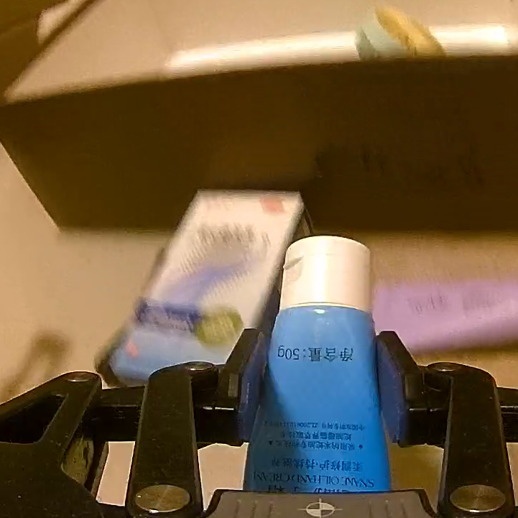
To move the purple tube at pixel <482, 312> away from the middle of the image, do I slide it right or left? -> right
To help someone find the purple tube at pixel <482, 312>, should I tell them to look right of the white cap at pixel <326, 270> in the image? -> yes
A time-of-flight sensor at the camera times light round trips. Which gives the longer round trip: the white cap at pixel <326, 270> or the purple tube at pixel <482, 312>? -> the purple tube
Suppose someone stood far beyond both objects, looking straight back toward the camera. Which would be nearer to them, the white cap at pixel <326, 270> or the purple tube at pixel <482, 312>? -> the purple tube
